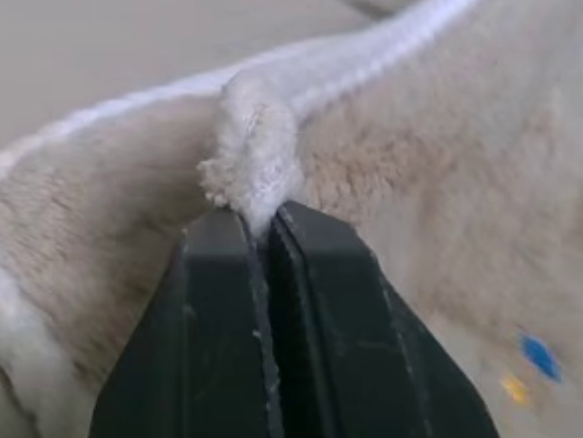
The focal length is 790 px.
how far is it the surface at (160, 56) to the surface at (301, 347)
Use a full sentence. The surface at (160, 56) and the surface at (301, 347) sit about 6.6 inches from each other.
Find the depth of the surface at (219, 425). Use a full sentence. The distance from the camera to the surface at (219, 425) comes out to 2.4 inches.
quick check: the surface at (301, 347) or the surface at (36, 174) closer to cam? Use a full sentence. Out of the surface at (301, 347) and the surface at (36, 174), closest to the camera is the surface at (301, 347).
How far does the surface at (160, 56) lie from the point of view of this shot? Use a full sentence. The estimated depth of the surface at (160, 56) from the camera is 8.8 inches.
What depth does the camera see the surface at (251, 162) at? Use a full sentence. The depth of the surface at (251, 162) is 4.0 inches.
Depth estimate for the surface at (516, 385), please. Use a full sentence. The estimated depth of the surface at (516, 385) from the camera is 6.8 inches.
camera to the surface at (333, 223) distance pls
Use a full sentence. From the lens, the surface at (333, 223) is about 3.5 inches away.
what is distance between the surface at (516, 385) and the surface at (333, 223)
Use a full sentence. The distance separating the surface at (516, 385) and the surface at (333, 223) is roughly 3.8 inches.
